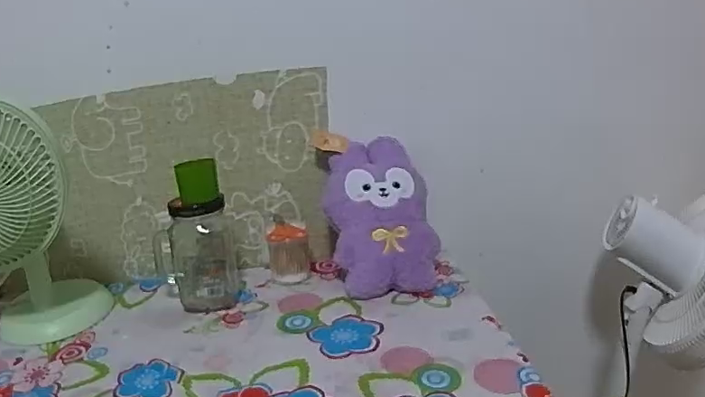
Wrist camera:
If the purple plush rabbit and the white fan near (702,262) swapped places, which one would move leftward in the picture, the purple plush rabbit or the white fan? The white fan
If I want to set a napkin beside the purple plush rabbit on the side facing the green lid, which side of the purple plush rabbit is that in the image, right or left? Left
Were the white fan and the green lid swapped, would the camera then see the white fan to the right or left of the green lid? Left
